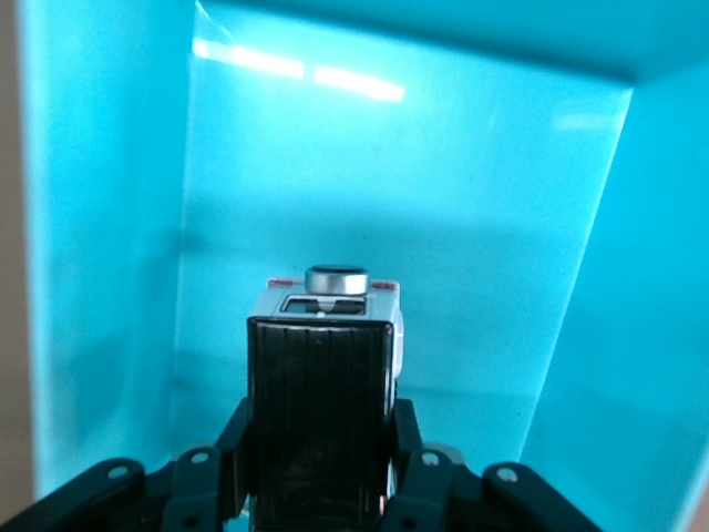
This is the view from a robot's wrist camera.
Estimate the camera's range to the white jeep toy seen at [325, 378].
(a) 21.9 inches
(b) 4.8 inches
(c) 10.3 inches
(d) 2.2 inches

(b) 4.8 inches

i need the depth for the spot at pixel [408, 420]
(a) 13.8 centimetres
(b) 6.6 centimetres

(a) 13.8 centimetres

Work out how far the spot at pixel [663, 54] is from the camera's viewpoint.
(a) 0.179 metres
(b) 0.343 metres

(a) 0.179 metres

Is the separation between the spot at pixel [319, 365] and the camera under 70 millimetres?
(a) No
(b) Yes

(a) No

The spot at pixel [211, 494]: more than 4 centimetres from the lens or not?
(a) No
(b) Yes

(b) Yes

